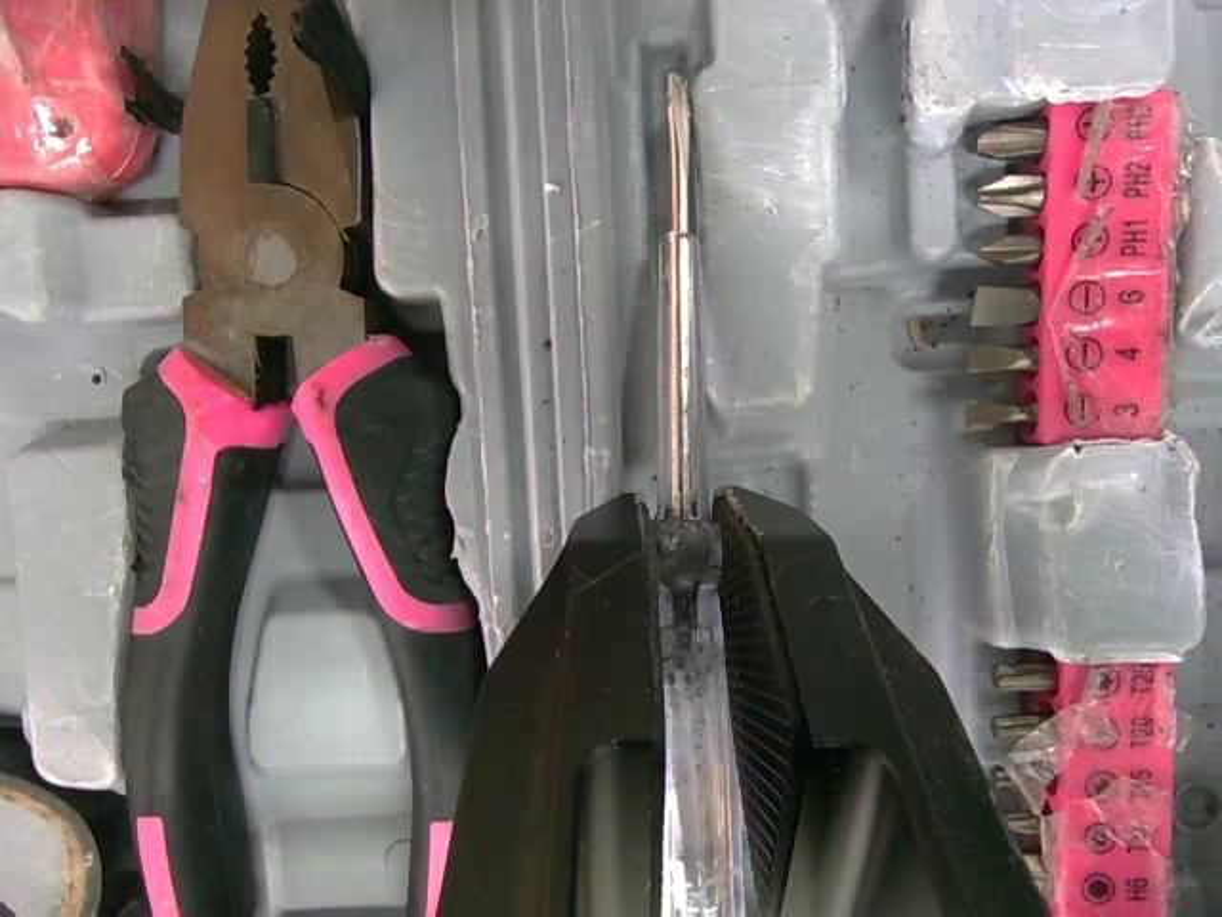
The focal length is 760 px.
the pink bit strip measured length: 4.5 cm
